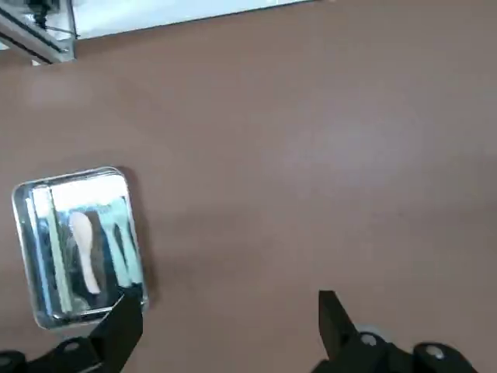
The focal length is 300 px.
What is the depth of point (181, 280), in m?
0.538
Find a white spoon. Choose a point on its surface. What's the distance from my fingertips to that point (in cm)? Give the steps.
Where the fingertips would meet: pixel (233, 293), depth ≈ 15.6 cm
White spoon: pixel (80, 224), depth ≈ 53.6 cm
Ahead = object depth - fingertip depth = 53.6 - 15.6 = 38.0 cm
Right of the fingertips ≈ -29.5 cm
Down from the fingertips ≈ 1.2 cm
Total distance = sqrt(ahead^2 + right^2 + down^2) = sqrt(38.0^2 + (-29.5)^2 + 1.2^2) = 48.1 cm
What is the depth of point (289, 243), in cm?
52.9
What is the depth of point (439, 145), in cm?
51.5
